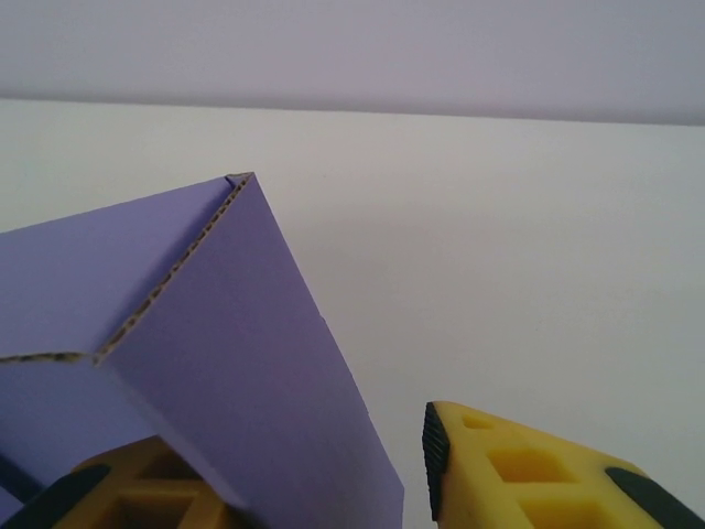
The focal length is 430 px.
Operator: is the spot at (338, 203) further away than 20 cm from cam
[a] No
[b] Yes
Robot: b
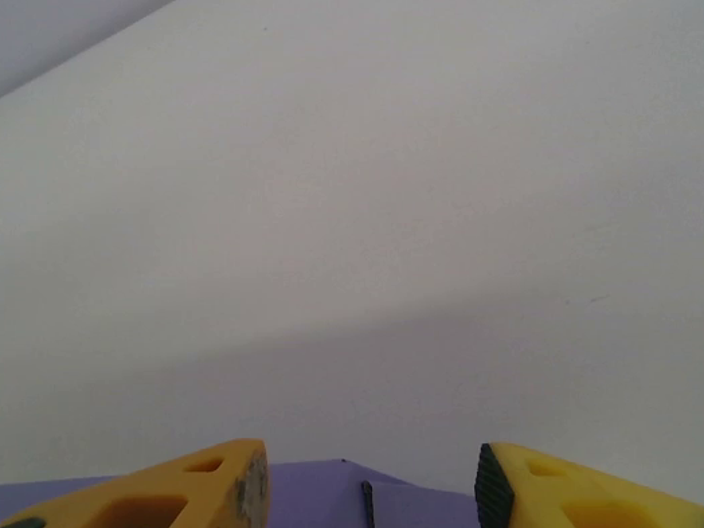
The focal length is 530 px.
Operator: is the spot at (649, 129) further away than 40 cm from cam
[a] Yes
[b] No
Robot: b
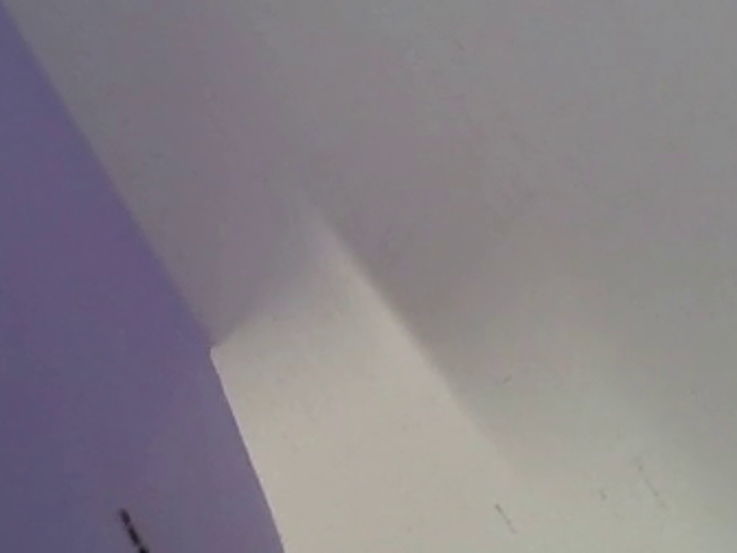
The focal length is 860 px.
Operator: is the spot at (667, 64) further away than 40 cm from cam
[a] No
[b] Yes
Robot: a
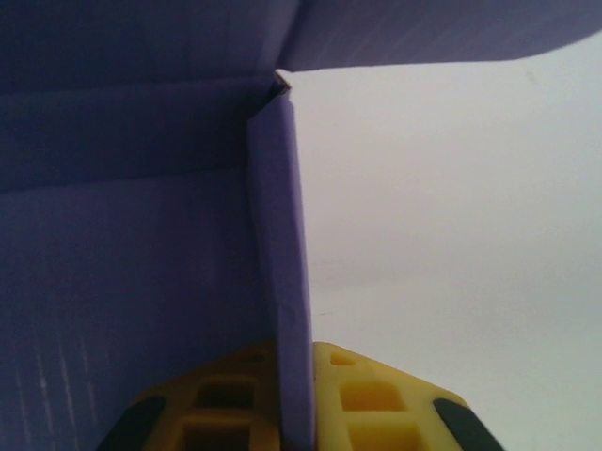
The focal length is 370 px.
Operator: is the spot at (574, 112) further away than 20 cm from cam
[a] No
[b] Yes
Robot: b
